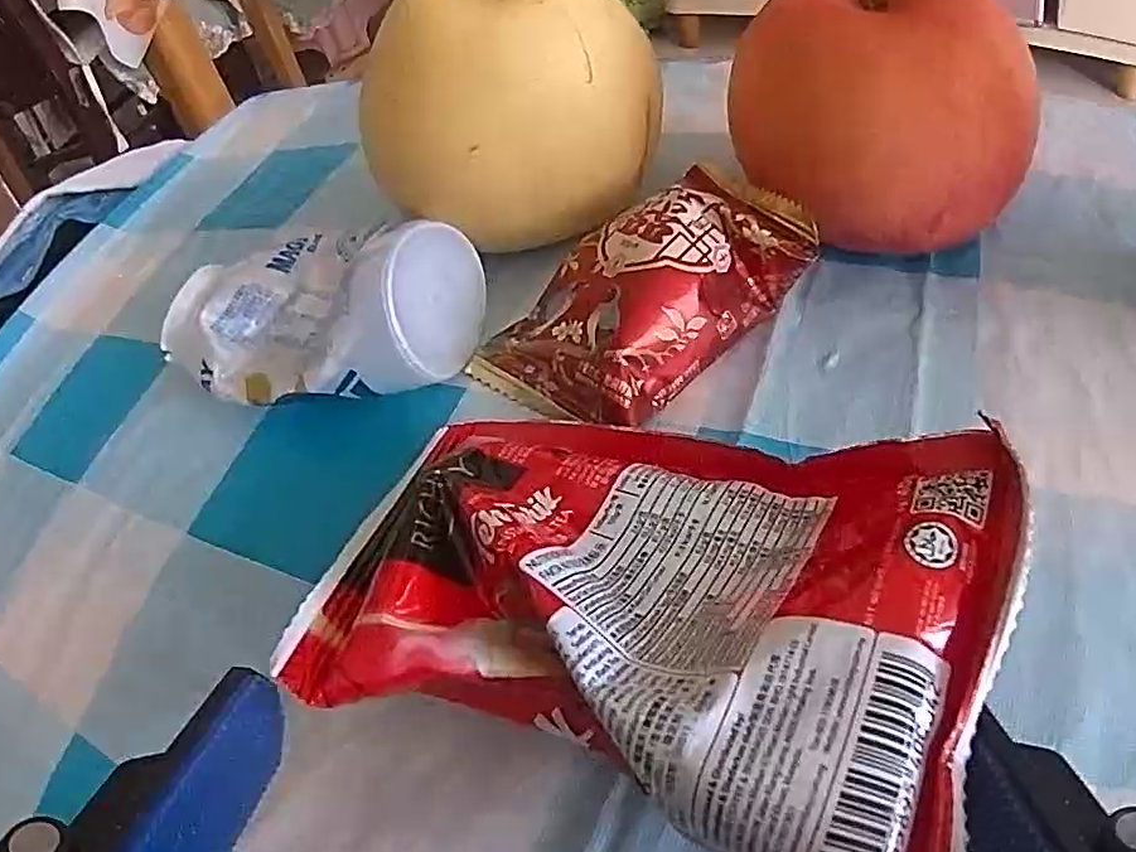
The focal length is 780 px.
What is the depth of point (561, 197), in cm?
17.7
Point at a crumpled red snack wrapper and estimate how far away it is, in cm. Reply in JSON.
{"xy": [682, 620], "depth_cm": 10.4}
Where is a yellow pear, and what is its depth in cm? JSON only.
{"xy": [512, 103], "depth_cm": 16.0}
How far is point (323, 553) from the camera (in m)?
0.159
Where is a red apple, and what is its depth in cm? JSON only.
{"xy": [884, 110], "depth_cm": 14.0}
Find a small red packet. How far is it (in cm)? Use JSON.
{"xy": [651, 311], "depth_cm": 15.2}
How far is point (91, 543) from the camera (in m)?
0.177
